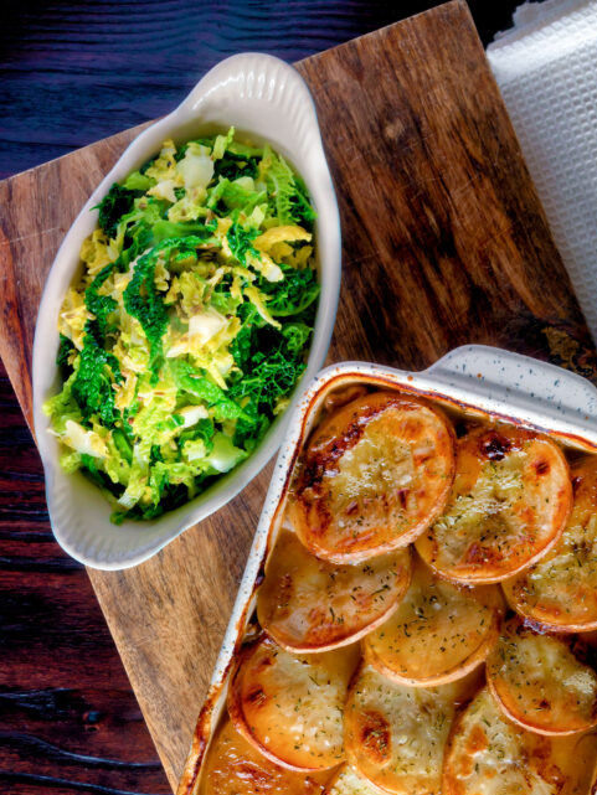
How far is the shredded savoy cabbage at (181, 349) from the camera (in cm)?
64.5
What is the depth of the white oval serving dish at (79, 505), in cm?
64.7
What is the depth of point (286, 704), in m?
0.612
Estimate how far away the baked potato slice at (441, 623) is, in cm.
60.1
